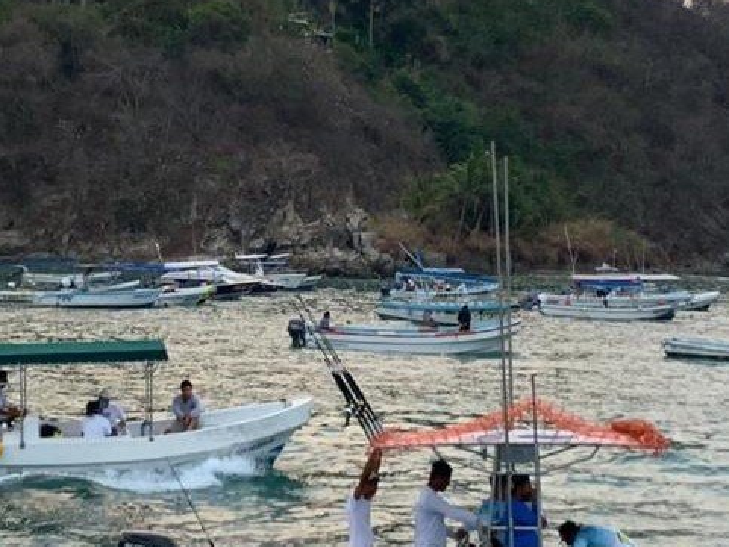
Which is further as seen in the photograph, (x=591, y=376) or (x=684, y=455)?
(x=591, y=376)

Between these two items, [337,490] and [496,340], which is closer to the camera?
[337,490]

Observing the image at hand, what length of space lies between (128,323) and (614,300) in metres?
29.3

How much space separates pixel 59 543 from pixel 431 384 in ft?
87.0

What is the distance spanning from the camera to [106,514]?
81.0ft

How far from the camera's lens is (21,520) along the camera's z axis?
78.7 ft

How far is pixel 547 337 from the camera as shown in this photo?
219 ft

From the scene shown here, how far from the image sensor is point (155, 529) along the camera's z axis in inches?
934

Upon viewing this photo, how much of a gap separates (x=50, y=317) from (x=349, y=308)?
18.3 metres

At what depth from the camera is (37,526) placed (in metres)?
23.6

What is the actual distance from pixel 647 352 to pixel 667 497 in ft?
108

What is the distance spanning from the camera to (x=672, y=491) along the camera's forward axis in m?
29.5

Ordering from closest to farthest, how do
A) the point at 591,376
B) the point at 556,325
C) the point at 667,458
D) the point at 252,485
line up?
the point at 252,485
the point at 667,458
the point at 591,376
the point at 556,325

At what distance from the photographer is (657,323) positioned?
7718 cm

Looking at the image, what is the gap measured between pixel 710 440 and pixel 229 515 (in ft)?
54.3

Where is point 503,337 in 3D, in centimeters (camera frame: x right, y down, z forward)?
(188, 87, 1856)

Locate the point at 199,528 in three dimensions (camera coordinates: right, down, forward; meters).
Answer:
(-2.94, 4.53, 24.04)

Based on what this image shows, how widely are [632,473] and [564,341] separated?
109 ft

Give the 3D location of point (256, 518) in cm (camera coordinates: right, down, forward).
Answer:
(-201, 458, 2526)

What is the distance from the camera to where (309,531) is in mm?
24490

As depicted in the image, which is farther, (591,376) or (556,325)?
(556,325)

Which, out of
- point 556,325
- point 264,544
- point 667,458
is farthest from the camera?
point 556,325

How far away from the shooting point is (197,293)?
78949mm
